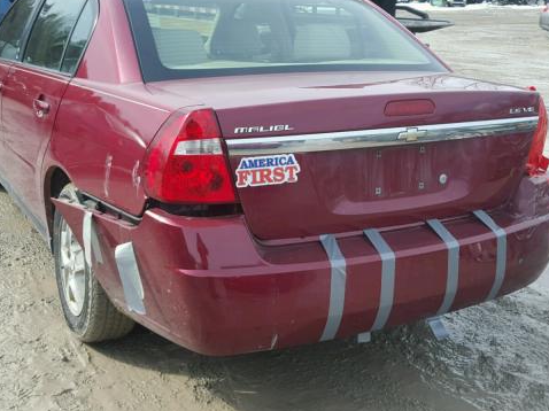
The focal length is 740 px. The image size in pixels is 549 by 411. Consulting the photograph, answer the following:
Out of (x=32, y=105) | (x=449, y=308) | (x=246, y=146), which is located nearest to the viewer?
(x=246, y=146)

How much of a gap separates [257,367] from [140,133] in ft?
3.94

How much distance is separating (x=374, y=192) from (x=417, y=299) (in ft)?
1.35

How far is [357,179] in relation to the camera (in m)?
2.58

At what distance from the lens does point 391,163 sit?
2623 millimetres

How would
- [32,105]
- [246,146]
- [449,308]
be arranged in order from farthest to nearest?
[32,105] → [449,308] → [246,146]

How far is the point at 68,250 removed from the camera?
11.0 feet

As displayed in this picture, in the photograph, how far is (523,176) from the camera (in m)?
3.00

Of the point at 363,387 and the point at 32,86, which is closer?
the point at 363,387

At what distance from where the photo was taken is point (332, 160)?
251 centimetres

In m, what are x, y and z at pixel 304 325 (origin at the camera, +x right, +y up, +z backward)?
(0.10, -0.40, -2.49)

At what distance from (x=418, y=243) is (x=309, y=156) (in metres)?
0.53

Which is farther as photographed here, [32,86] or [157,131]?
[32,86]

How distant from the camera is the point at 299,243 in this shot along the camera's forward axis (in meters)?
2.51

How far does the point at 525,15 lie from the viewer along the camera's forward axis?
3704 centimetres

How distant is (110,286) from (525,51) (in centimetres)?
1678

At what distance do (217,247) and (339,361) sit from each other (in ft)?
3.69

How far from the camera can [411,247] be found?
261 cm

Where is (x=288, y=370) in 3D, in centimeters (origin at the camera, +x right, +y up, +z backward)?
(6, -70, -315)

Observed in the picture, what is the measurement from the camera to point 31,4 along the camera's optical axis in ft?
14.2

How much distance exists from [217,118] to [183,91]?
0.38 metres

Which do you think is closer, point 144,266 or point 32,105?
point 144,266

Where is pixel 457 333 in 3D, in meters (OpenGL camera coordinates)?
(0.86, -0.60, -3.50)
